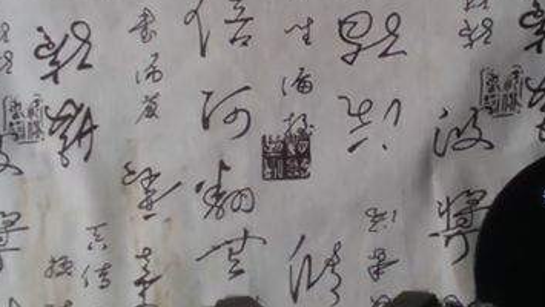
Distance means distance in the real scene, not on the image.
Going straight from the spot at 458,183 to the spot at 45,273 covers 27.4 centimetres.
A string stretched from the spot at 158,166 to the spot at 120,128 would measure 3.5 centimetres.
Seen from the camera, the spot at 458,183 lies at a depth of 41.7 centimetres.
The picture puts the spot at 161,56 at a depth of 44.8 centimetres.
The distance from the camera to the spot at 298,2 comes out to 42.6 centimetres.
